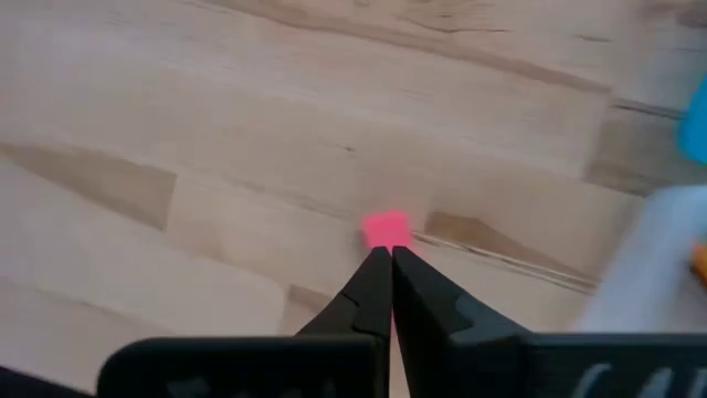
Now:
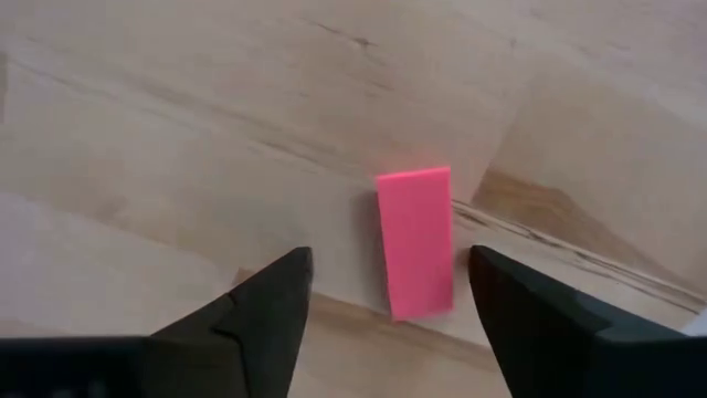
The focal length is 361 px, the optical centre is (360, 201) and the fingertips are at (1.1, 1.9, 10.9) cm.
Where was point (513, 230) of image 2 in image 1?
[455, 247]
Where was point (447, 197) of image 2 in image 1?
[407, 229]
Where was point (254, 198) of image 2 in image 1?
[296, 239]
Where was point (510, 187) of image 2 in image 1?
[447, 220]
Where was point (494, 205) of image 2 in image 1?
[439, 232]
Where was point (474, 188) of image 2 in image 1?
[424, 223]
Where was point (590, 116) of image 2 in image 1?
[485, 174]
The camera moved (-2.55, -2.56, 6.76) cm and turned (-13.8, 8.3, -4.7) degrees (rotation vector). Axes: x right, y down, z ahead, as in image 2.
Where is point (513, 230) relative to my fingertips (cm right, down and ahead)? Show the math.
In image 1: (455, 247)
Lens distortion: small
Without the rotation = (455, 247) rotated by (13.8, -8.3, 4.7) degrees = (400, 165)
Disparity in x = 400 - 513 = -113 px
Pixels from centre = 400 - 360 = 40 px
Depth = (focal length × move right - pixels from centre × move ahead) / disparity = (361 × (-2.55) - 40 × 6.76) / (-113) = (-920.55 - 270.4) / (-113) = -1190.95 / (-113) = 10.5 cm
Right of the camera = (x - centre x) × depth / focal length = (513 - 360) × 10.5 / 361 = 4.5 cm
Down from the camera = (y - centre y) × depth / focal length = (230 - 201) × 10.5 / 361 = 0.8 cm
Offset = (right, down, depth) - fingertips = (4.5, 0.8, 10.5) - (1.1, 1.9, 10.9) = (3.4, -1.1, -0.4) cm
Between the fingers? maybe
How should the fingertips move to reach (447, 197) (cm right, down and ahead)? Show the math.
In image 1: (407, 229)
Lens distortion: small
Without the rotation = (407, 229) rotated by (13.8, -8.3, 4.7) degrees = (356, 143)
Disparity in x = 356 - 447 = -91 px
Pixels from centre = 356 - 360 = -4 px
Depth = (focal length × move right - pixels from centre × move ahead) / disparity = (361 × (-2.55) - (-4) × 6.76) / (-91) = (-920.55 - (-27.04)) / (-91) = -893.51 / (-91) = 9.8 cm
Right of the camera = (x - centre x) × depth / focal length = (447 - 360) × 9.8 / 361 = 2.4 cm
Down from the camera = (y - centre y) × depth / focal length = (197 - 201) × 9.8 / 361 = -0.1 cm
Offset = (right, down, depth) - fingertips = (2.4, -0.1, 9.8) - (1.1, 1.9, 10.9) = (1.3, -2.0, -1.1) cm
Between the fingers? no
